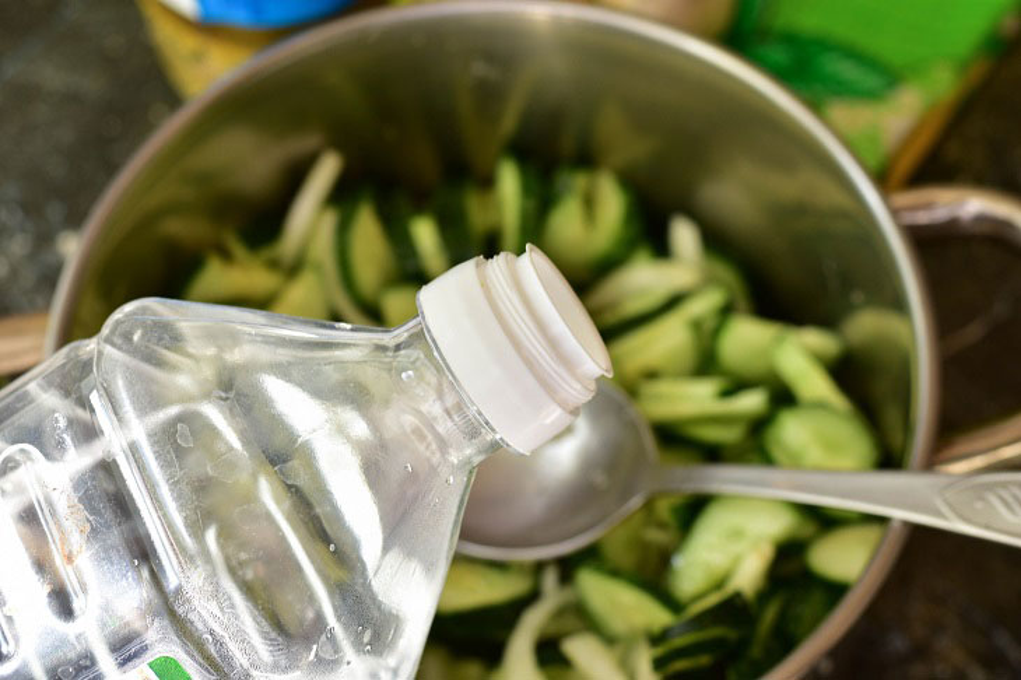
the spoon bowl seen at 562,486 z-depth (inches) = 13.8
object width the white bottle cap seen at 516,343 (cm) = 3.2
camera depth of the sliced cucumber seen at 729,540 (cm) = 33.8
